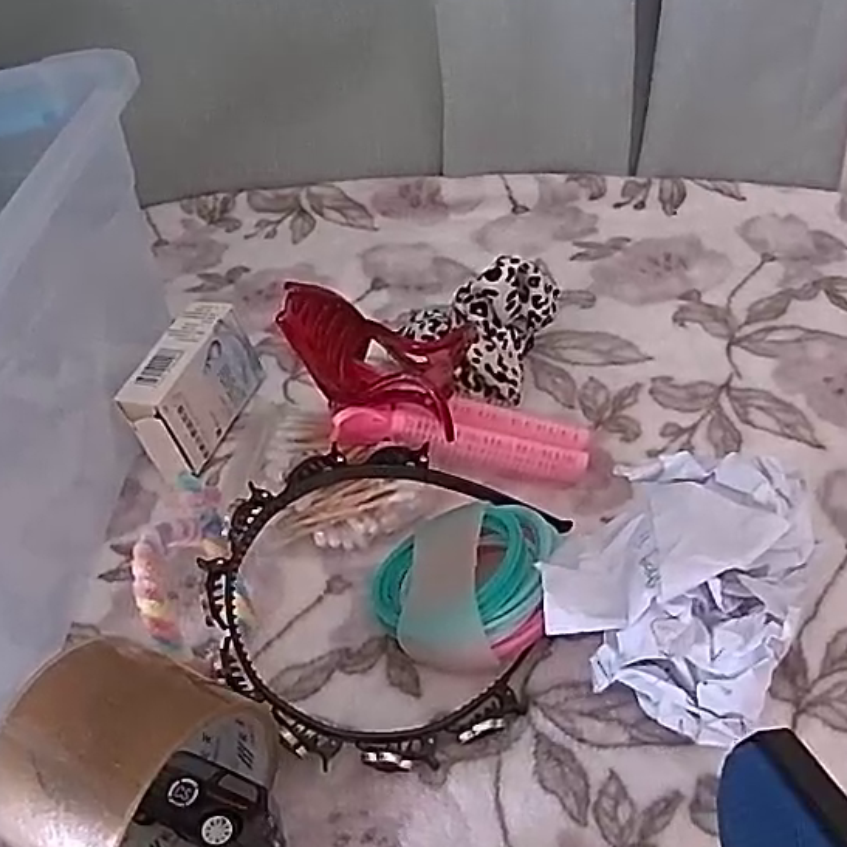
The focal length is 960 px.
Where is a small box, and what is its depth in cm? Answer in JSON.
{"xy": [198, 380], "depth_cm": 43.2}
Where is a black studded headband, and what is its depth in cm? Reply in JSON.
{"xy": [378, 747], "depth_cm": 31.8}
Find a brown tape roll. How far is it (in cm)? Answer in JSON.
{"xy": [112, 796], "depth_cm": 25.1}
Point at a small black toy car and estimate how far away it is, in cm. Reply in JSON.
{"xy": [212, 802], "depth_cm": 29.2}
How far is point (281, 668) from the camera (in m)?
0.360
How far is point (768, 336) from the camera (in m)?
0.429
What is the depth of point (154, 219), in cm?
59.7
